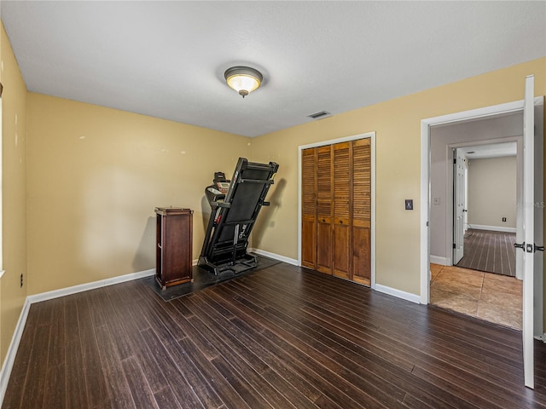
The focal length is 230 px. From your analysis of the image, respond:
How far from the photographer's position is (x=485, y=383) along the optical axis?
1640 mm

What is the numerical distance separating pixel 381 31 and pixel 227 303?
3.16m

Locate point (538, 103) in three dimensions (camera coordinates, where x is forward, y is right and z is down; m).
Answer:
(2.14, 2.49, -0.95)

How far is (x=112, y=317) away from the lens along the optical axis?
2.53m

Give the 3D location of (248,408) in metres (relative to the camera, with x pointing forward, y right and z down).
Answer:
(1.46, -0.16, 1.30)

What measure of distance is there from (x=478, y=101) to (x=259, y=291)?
3.42 metres

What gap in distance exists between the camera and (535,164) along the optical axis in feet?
7.14

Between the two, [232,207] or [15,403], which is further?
[232,207]

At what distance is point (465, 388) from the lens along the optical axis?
160 centimetres

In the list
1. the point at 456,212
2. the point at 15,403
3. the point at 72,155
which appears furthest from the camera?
the point at 456,212

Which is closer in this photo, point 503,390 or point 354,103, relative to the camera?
point 503,390

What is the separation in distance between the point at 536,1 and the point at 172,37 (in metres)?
2.62

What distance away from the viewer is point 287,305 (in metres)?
2.81

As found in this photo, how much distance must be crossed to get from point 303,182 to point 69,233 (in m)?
3.63

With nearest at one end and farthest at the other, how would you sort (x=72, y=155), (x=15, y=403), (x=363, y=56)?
(x=15, y=403) < (x=363, y=56) < (x=72, y=155)

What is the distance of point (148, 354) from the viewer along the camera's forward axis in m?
1.95

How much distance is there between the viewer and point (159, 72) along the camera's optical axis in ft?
7.98

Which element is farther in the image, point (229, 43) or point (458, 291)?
point (458, 291)

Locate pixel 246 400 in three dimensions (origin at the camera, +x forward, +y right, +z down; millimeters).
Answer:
(1515, -178, 1305)

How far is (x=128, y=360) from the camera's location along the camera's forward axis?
187cm

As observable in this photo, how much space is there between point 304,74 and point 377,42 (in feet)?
2.50

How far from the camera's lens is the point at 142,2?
1540 millimetres

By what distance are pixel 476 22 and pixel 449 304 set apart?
2911 mm
